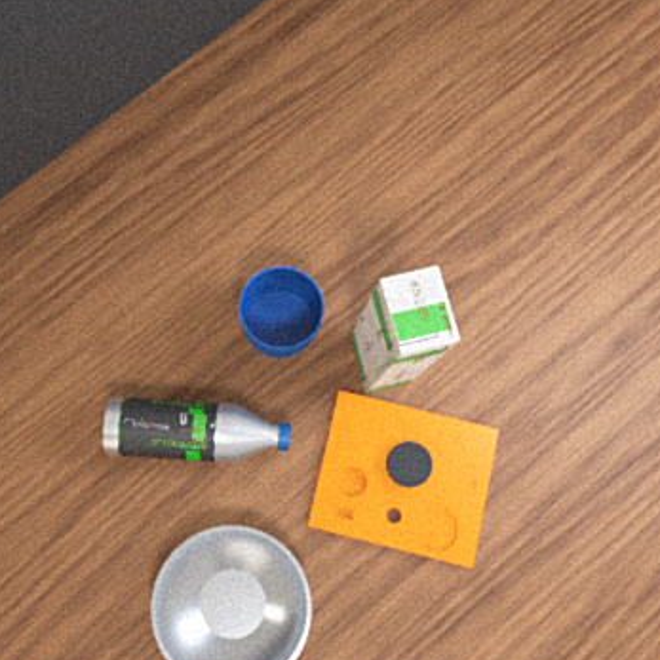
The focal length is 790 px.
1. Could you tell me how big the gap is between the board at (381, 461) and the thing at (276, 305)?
6 centimetres
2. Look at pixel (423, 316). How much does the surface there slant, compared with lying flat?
0 degrees
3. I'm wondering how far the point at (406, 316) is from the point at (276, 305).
26 centimetres
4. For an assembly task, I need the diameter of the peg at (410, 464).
5 centimetres
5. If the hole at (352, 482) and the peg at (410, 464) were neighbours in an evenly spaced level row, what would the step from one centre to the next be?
7 centimetres
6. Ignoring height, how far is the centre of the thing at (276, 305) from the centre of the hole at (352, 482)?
20 centimetres
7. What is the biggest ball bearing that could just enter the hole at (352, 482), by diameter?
3 centimetres
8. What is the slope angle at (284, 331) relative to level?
0 degrees
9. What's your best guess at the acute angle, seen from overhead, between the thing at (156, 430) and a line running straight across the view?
3 degrees
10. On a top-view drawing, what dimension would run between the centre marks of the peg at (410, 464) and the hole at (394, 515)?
6 centimetres
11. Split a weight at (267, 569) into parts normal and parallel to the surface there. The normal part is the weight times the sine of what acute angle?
57 degrees
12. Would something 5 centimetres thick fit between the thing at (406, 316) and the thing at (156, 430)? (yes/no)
Yes
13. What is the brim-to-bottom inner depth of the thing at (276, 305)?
7 centimetres
